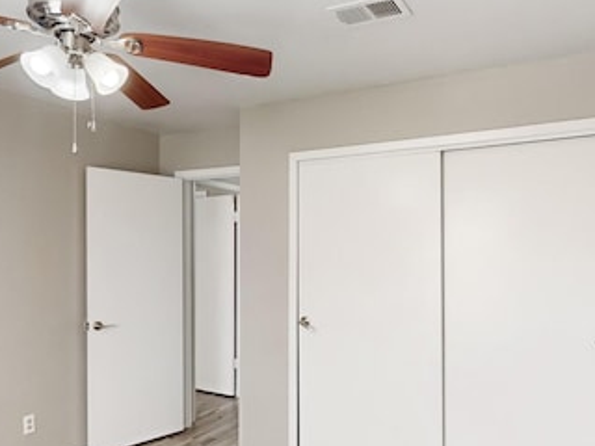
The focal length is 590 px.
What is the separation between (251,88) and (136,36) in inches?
64.3

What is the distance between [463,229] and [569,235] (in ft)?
1.60

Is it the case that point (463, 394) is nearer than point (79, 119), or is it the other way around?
point (463, 394)

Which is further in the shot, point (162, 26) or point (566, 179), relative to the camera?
point (566, 179)

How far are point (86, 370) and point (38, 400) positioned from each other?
1.32 feet

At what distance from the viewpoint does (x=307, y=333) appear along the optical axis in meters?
3.63

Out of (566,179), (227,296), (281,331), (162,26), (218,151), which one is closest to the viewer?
(162,26)

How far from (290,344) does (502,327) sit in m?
1.19

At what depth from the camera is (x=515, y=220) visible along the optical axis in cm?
321

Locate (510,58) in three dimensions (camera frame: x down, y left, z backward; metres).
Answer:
(-0.79, -1.00, -3.10)

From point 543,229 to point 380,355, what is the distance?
42.5 inches

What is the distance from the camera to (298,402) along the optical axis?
11.9ft

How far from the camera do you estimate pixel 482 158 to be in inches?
130

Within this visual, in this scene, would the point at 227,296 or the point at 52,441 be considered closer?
the point at 52,441

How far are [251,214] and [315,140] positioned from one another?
0.61 metres

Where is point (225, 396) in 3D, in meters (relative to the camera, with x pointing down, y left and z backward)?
(1.72, 0.72, -5.69)

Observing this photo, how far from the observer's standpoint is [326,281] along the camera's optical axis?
3589mm

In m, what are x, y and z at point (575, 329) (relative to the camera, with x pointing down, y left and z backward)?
(0.53, -1.32, -3.06)

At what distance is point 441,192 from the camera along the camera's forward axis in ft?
11.0

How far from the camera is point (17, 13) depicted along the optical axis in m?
2.26

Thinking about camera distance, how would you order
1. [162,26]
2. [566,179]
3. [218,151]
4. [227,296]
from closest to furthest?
[162,26]
[566,179]
[218,151]
[227,296]

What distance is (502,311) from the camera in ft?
10.5

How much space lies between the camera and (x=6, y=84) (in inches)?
127
